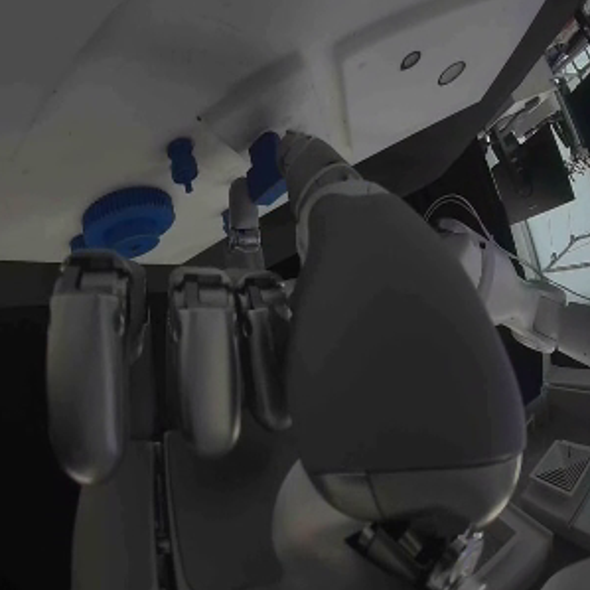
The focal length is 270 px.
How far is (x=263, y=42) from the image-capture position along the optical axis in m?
0.083

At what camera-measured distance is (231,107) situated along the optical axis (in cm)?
10.4

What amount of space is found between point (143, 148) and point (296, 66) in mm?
81

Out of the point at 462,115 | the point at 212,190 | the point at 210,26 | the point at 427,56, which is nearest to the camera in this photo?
the point at 210,26

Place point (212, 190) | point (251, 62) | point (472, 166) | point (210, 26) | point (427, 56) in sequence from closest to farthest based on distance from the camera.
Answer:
point (210, 26) < point (251, 62) < point (427, 56) < point (212, 190) < point (472, 166)

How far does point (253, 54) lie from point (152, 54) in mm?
40

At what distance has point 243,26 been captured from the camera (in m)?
0.073

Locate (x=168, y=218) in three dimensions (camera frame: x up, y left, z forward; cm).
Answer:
(3.9, 8.5, 16.2)

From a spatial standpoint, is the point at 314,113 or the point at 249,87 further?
the point at 314,113

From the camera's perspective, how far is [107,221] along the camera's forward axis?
0.130 m

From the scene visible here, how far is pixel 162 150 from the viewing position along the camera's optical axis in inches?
4.60

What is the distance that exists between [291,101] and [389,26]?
0.057 m

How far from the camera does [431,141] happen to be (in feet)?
0.939

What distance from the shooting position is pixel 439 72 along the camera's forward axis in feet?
0.423

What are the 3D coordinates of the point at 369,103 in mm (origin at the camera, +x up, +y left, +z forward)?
(95, -48, 143)

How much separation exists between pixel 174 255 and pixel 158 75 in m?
0.220

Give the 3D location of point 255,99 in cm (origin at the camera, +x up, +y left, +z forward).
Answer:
(6.9, 1.8, 10.4)

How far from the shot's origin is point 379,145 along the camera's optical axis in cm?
22.2

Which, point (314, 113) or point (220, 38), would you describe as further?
point (314, 113)

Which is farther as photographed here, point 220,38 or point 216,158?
point 216,158

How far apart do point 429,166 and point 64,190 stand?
498 millimetres

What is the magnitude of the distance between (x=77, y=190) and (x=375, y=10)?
162 millimetres

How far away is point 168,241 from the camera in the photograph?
0.758ft
